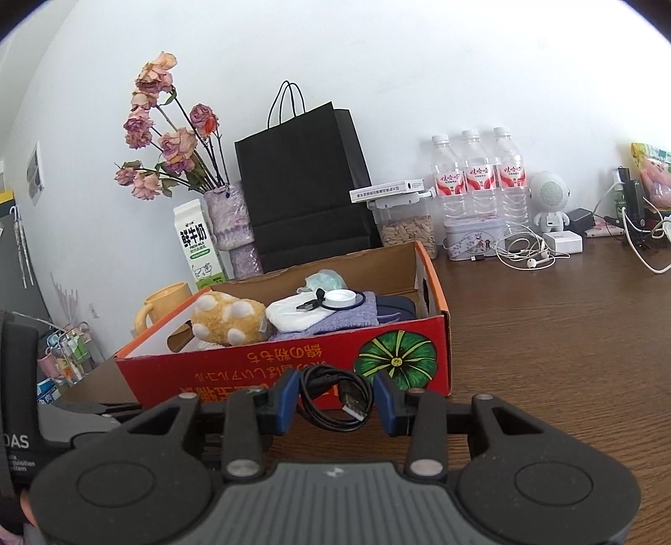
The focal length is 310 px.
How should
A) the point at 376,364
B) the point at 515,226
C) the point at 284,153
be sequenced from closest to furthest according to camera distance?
the point at 376,364 → the point at 515,226 → the point at 284,153

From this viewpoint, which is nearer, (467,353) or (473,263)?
(467,353)

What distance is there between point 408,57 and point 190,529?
2.368 ft

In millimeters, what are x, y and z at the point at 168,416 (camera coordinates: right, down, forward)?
(-48, 33, 77)

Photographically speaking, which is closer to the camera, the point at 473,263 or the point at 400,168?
the point at 473,263

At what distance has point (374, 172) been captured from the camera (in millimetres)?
620

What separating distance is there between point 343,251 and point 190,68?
0.71 m

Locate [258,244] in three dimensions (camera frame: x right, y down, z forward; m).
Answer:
(-0.170, -0.129, 0.664)

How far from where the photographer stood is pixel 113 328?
1316 mm

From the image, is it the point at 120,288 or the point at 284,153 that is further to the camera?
the point at 120,288

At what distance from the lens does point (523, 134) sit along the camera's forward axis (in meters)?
0.47

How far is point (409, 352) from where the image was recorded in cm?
20.5

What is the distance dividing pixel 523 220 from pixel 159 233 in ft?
3.44

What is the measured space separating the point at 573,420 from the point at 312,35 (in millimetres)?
803

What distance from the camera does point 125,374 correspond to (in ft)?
0.90

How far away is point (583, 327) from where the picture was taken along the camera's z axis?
23.3 centimetres

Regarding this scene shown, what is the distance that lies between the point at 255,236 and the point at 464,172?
17.97 inches

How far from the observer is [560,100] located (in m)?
0.41

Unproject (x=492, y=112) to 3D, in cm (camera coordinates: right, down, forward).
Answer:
(31.0, -37.8, 47.8)

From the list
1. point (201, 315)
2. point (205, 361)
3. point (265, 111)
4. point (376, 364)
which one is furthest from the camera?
point (265, 111)

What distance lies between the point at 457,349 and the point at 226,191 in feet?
1.89

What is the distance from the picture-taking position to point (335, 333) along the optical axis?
0.21 m

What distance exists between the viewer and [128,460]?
0.05m
